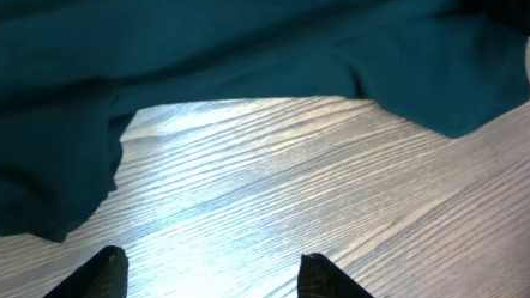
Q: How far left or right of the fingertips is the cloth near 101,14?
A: Left 7.6 centimetres
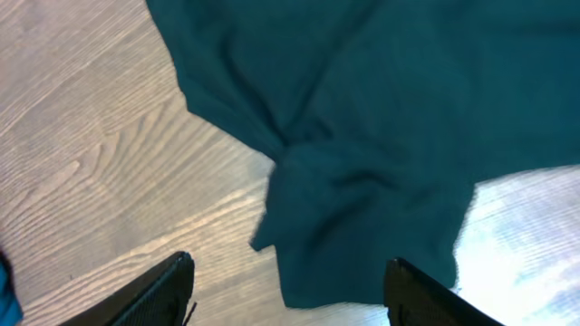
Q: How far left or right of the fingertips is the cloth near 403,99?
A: Right 9.4 centimetres
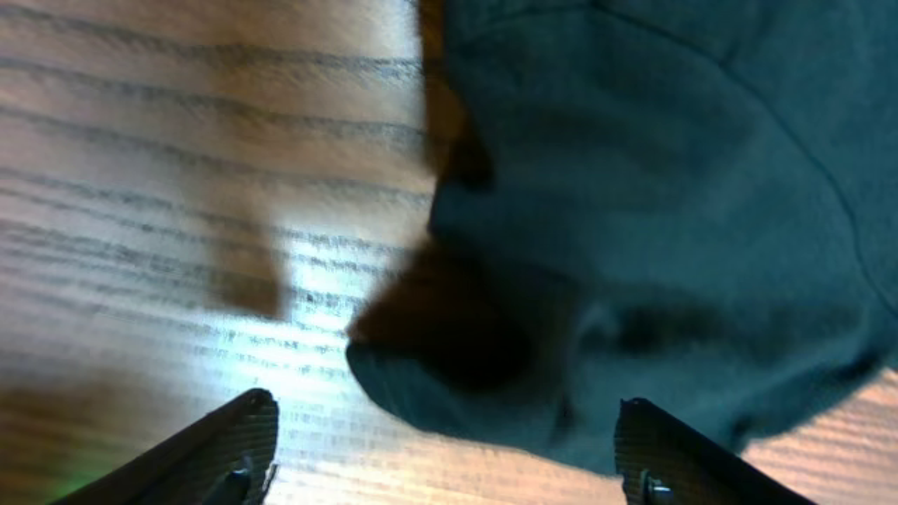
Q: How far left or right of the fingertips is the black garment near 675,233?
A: Right 6.1 centimetres
